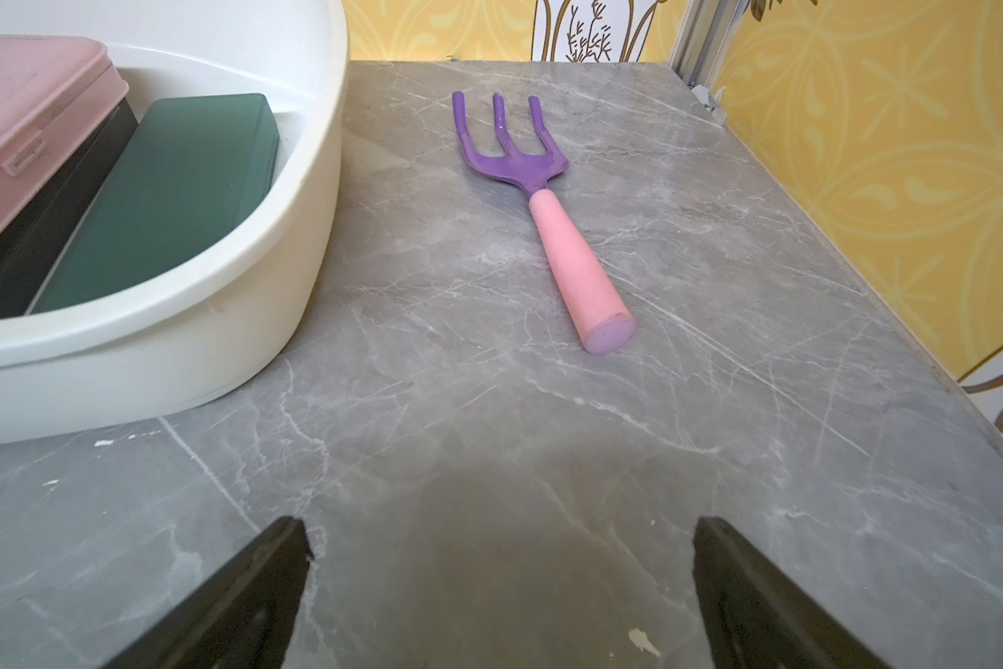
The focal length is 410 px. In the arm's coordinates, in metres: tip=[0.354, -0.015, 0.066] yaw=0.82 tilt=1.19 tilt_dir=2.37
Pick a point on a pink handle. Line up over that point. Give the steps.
Pink handle: pixel (601, 317)
Spot straight below the gripper: (478, 593)
Error right in the image ~ 0.052 m
Error up in the image ~ 0.097 m
Image right, in the arm's axes = (cos(yaw), sin(yaw)) = (cos(0.82), sin(0.82)) = (0.682, 0.731)
Image up, in the arm's axes = (-sin(yaw), cos(yaw)) = (-0.731, 0.682)
Move = error right * image right + error up * image up = 0.052 * (0.682, 0.731) + 0.097 * (-0.731, 0.682) = (-0.035, 0.104) m
Target = tip + move = (0.354, -0.015) + (-0.035, 0.104) = (0.319, 0.089) m
Distance to move = sqrt((-0.035)**2 + 0.104**2) = 0.110 m
Lined up already (within 0.02 m)? 0.110 >= 0.02, so no
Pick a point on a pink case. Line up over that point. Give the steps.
Pink case: pixel (0, 103)
Spot straight below the gripper: (478, 593)
Error right in the image ~ -0.237 m
Error up in the image ~ 0.169 m
Image right, in the arm's axes = (cos(yaw), sin(yaw)) = (cos(0.82), sin(0.82)) = (0.682, 0.731)
Image up, in the arm's axes = (-sin(yaw), cos(yaw)) = (-0.731, 0.682)
Move = error right * image right + error up * image up = -0.237 * (0.682, 0.731) + 0.169 * (-0.731, 0.682) = (-0.285, -0.058) m
Target = tip + move = (0.354, -0.015) + (-0.285, -0.058) = (0.069, -0.073) m
Distance to move = sqrt((-0.285)**2 + (-0.058)**2) = 0.291 m
Lined up already (within 0.02 m)? 0.291 >= 0.02, so no
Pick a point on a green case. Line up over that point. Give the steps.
Green case: pixel (188, 179)
Spot straight below the gripper: (478, 593)
Error right in the image ~ -0.161 m
Error up in the image ~ 0.163 m
Image right, in the arm's axes = (cos(yaw), sin(yaw)) = (cos(0.82), sin(0.82)) = (0.682, 0.731)
Image up, in the arm's axes = (-sin(yaw), cos(yaw)) = (-0.731, 0.682)
Move = error right * image right + error up * image up = -0.161 * (0.682, 0.731) + 0.163 * (-0.731, 0.682) = (-0.229, -0.007) m
Target = tip + move = (0.354, -0.015) + (-0.229, -0.007) = (0.125, -0.022) m
Distance to move = sqrt((-0.229)**2 + (-0.007)**2) = 0.229 m
Lined up already (within 0.02 m)? 0.229 >= 0.02, so no
